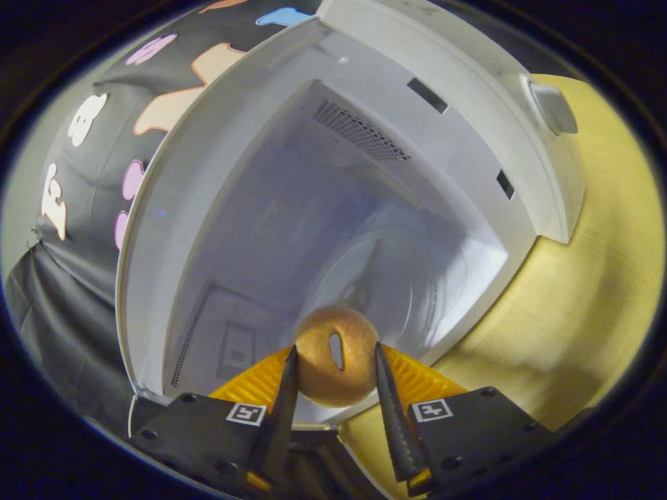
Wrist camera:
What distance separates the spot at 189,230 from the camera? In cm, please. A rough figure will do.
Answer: 7 centimetres.
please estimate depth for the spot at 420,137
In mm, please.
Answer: 81 millimetres.
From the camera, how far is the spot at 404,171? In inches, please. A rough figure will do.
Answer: 5 inches.
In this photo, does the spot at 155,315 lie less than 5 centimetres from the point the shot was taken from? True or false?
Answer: False.
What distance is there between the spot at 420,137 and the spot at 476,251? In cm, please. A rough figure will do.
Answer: 12 centimetres.
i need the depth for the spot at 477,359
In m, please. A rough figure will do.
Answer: 0.14 metres.
